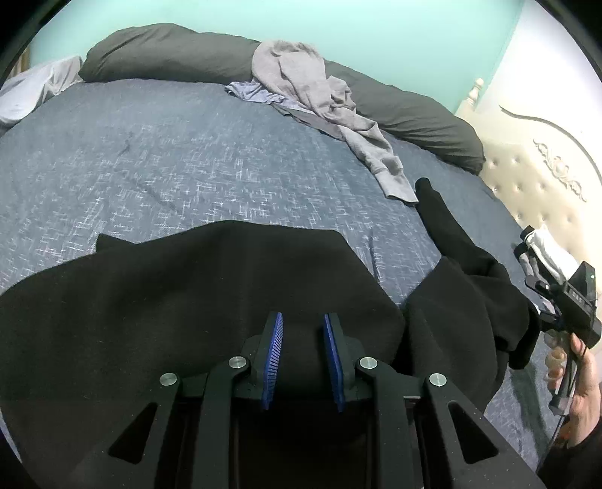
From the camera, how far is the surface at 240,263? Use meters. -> 0.147 meters.
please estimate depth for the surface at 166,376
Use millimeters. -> 63 millimeters.
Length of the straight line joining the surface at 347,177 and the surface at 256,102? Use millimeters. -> 359 millimeters.
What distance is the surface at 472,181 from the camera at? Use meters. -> 0.801 meters.
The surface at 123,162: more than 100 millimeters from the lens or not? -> Yes.
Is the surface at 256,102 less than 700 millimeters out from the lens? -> Yes.
